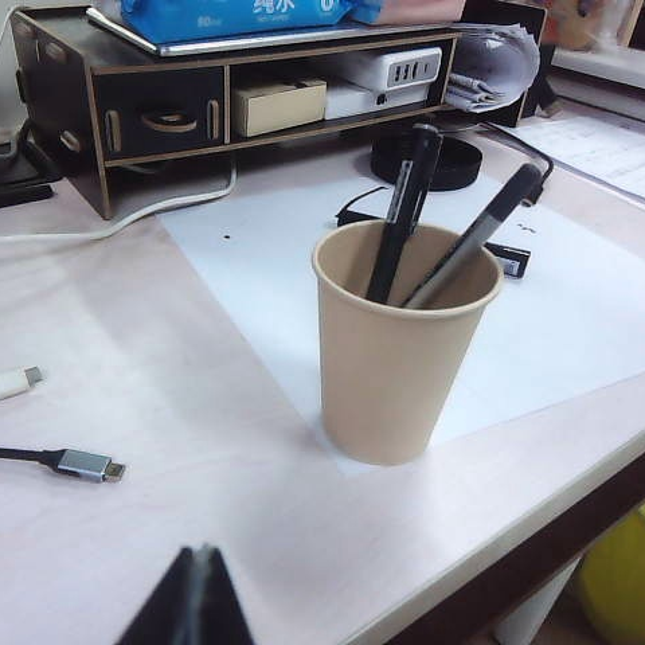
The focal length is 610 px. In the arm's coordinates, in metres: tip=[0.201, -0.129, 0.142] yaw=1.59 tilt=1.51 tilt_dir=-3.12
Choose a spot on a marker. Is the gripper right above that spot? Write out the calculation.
Marker: pixel (518, 187)
Where the gripper would land: below the picture
Gap right in the picture ~ 0.106 m
Gap up in the picture ~ 0.171 m
Picture right, in the arm's axes = (cos(yaw), sin(yaw)) = (cos(1.59), sin(1.59)) = (-0.019, 1.000)
Picture up, in the arm's axes = (-sin(yaw), cos(yaw)) = (-1.000, -0.019)
Move = gap right * picture right + gap up * picture up = 0.106 * (-0.019, 1.000) + 0.171 * (-1.000, -0.019) = (-0.173, 0.103) m
Goal = tip + move = (0.201, -0.129) + (-0.173, 0.103) = (0.028, -0.026) m
Distance to move = sqrt((-0.173)**2 + 0.103**2) = 0.201 m
Lined up (within 0.02 m)? 0.201 >= 0.02, so no
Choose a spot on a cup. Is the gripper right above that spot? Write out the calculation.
Cup: pixel (390, 359)
Where the gripper would land: below the picture
Gap right in the picture ~ 0.058 m
Gap up in the picture ~ 0.131 m
Picture right, in the arm's axes = (cos(yaw), sin(yaw)) = (cos(1.59), sin(1.59)) = (-0.019, 1.000)
Picture up, in the arm's axes = (-sin(yaw), cos(yaw)) = (-1.000, -0.019)
Move = gap right * picture right + gap up * picture up = 0.058 * (-0.019, 1.000) + 0.131 * (-1.000, -0.019) = (-0.132, 0.056) m
Goal = tip + move = (0.201, -0.129) + (-0.132, 0.056) = (0.069, -0.073) m
Distance to move = sqrt((-0.132)**2 + 0.056**2) = 0.143 m
Lined up (within 0.02 m)? 0.143 >= 0.02, so no
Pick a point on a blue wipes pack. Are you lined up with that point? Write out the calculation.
Blue wipes pack: pixel (163, 20)
Where the gripper would land: below the picture
Gap right in the picture ~ -0.065 m
Gap up in the picture ~ 0.415 m
Picture right, in the arm's axes = (cos(yaw), sin(yaw)) = (cos(1.59), sin(1.59)) = (-0.019, 1.000)
Picture up, in the arm's axes = (-sin(yaw), cos(yaw)) = (-1.000, -0.019)
Move = gap right * picture right + gap up * picture up = -0.065 * (-0.019, 1.000) + 0.415 * (-1.000, -0.019) = (-0.414, -0.073) m
Goal = tip + move = (0.201, -0.129) + (-0.414, -0.073) = (-0.213, -0.202) m
Distance to move = sqrt((-0.414)**2 + (-0.073)**2) = 0.420 m
Lined up (within 0.02 m)? 0.420 >= 0.02, so no
